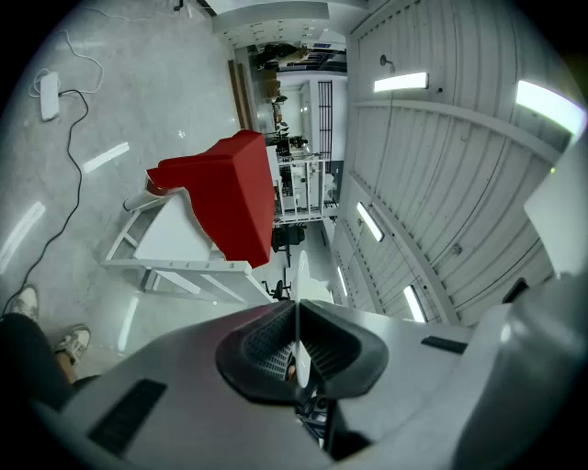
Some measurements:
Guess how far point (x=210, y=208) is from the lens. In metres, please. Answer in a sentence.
Measured from the camera, point (x=210, y=208) is 0.455 metres away.
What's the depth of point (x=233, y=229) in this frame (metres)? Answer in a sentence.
The camera is separated from point (x=233, y=229) by 0.527 metres.
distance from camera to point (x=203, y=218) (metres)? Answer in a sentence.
The range from the camera to point (x=203, y=218) is 0.472 metres.
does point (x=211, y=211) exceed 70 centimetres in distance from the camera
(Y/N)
N
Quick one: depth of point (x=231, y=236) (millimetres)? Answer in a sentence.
The distance between the lens and point (x=231, y=236) is 544 millimetres.
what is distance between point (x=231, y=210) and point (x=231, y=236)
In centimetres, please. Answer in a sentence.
The segment joining point (x=231, y=210) and point (x=231, y=236) has a length of 12.1 centimetres.
